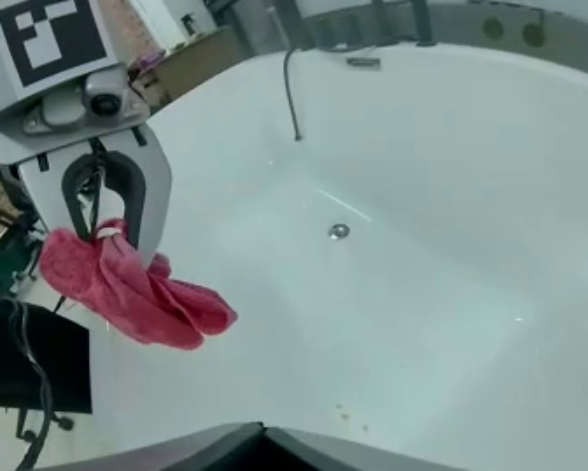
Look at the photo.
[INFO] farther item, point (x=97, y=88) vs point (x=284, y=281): Point (x=284, y=281).
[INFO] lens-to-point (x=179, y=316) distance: 155 millimetres.
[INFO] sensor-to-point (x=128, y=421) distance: 484 millimetres.
